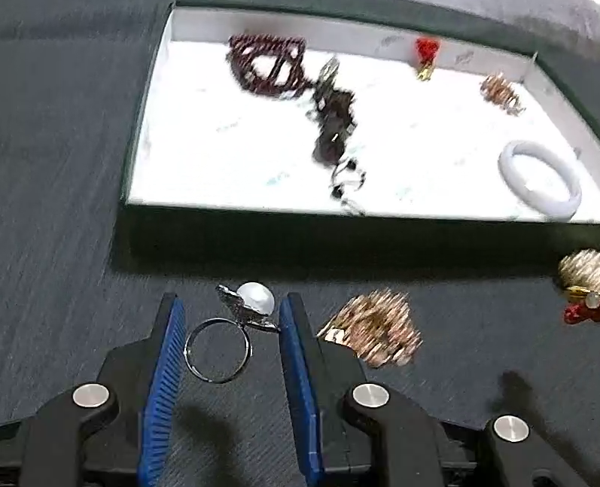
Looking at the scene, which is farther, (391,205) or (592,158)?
(592,158)

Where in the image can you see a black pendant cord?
[335,130]

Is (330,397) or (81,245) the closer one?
(330,397)

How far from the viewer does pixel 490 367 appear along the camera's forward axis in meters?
0.195

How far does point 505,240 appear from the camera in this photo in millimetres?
216

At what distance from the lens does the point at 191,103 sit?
26.9cm

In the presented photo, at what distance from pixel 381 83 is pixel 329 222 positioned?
0.595ft

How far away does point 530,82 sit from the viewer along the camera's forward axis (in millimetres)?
371

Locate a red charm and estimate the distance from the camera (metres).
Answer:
(425, 55), 0.344 metres

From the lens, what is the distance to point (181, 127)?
253mm

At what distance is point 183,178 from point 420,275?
5.01 inches

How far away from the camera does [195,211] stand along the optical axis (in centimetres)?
17.5

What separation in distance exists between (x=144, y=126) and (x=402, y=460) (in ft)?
0.656

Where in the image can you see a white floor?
[150, 130]

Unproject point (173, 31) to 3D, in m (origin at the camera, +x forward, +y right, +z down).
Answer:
(0.309, -0.091, -0.156)

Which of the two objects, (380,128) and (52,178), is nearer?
(52,178)

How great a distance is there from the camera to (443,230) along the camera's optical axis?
7.93 inches

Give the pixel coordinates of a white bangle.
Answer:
[540, 181]

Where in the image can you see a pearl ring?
[233,330]

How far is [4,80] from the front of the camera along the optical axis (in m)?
0.255

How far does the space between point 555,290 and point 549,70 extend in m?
0.222

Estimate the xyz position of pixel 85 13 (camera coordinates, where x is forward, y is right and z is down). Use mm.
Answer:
(350, -190, -207)
